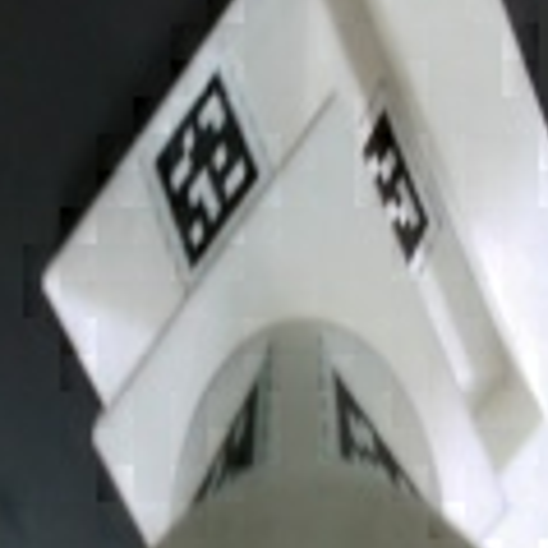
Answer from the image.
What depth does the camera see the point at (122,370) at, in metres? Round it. 0.18
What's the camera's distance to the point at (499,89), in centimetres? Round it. 16
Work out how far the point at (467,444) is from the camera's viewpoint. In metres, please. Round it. 0.14
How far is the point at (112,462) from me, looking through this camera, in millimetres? 133
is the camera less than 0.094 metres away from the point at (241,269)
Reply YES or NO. NO
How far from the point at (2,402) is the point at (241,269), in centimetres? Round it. 9
